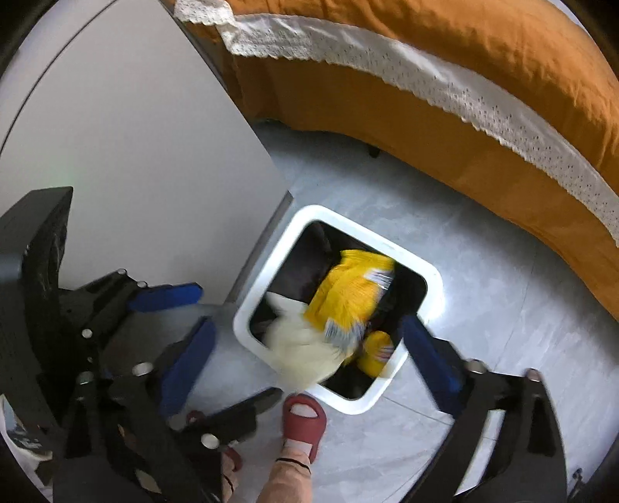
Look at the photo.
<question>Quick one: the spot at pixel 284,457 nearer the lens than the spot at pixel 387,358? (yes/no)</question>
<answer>No.</answer>
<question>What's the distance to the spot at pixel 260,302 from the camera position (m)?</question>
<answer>0.305</answer>
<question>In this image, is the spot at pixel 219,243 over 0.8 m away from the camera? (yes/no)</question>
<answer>No.</answer>
